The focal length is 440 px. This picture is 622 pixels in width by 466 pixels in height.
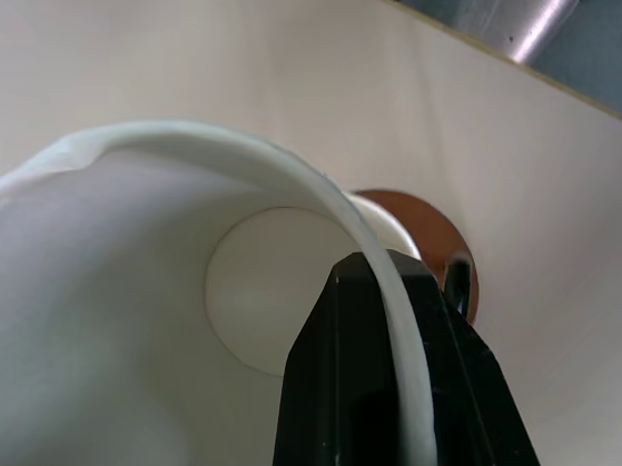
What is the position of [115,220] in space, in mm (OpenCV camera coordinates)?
(-37, -2, 84)

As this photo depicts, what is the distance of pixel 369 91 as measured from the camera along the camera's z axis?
0.254m

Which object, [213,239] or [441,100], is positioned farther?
[441,100]

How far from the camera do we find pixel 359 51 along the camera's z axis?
0.842 ft

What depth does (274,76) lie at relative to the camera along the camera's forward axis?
0.893 feet

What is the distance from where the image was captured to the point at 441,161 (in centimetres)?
24.1

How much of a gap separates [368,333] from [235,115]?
0.241 meters

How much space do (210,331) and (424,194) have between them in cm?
15.2

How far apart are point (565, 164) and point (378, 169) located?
0.320ft

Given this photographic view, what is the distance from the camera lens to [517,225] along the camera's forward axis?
0.748 ft

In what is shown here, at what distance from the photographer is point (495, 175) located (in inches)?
9.14

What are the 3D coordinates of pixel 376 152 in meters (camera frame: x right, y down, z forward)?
(0.038, -0.046, 0.252)

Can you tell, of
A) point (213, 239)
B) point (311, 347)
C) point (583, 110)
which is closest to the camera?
point (311, 347)

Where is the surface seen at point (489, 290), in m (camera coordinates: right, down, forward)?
(0.095, 0.031, 0.232)

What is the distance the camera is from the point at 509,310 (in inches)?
8.99

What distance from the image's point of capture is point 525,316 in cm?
22.6

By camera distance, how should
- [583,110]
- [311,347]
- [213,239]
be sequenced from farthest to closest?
1. [583,110]
2. [213,239]
3. [311,347]

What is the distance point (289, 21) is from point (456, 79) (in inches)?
4.28

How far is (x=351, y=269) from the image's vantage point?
0.072m

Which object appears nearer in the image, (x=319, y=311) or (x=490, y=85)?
(x=319, y=311)

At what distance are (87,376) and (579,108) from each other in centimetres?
24.5

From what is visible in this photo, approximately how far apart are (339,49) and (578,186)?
0.501 ft

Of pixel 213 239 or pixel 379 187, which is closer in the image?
pixel 213 239
